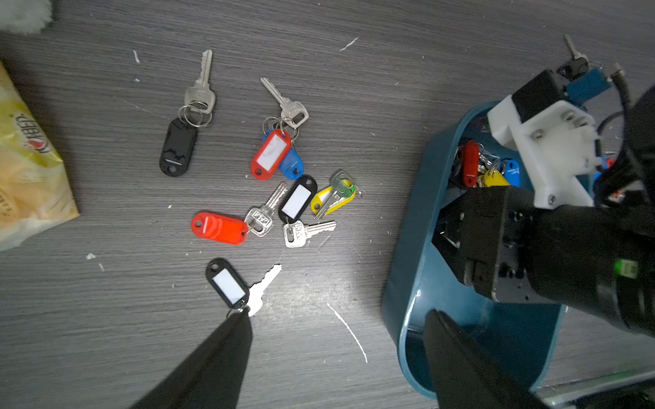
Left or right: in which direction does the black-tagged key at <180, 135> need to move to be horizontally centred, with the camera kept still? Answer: right
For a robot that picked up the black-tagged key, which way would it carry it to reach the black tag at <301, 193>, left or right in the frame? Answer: right
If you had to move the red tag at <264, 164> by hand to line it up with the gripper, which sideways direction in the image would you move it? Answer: right
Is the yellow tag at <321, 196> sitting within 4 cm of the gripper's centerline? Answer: yes
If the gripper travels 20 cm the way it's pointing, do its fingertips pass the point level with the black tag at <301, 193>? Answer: yes
